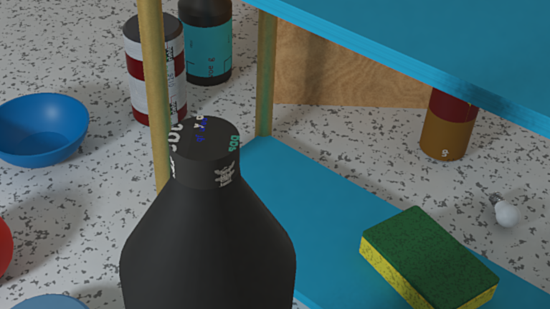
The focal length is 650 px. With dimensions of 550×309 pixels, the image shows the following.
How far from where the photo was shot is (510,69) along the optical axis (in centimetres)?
37.1

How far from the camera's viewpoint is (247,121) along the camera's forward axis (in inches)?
30.81

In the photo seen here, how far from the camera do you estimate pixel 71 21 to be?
0.941m

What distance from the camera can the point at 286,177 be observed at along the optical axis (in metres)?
0.694

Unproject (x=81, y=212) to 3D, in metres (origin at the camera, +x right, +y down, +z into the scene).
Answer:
(-0.197, 0.059, 0.658)

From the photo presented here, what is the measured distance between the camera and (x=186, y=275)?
28.5 cm

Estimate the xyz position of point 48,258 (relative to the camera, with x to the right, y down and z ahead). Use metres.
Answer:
(-0.215, 0.098, 0.612)

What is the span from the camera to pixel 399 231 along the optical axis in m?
0.603

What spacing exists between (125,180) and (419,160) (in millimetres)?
329

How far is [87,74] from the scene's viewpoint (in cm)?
84.2

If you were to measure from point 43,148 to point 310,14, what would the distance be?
0.429 m

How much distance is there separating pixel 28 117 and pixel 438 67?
20.76 inches

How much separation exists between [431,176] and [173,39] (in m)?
0.318

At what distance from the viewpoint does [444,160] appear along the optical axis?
0.735 meters

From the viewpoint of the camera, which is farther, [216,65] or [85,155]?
[216,65]

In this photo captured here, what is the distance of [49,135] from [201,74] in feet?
0.658

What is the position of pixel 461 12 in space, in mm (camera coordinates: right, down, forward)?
(119, -91, 419)

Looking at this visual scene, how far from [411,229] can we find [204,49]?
1.139 ft

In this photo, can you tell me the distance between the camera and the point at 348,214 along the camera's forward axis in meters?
0.657
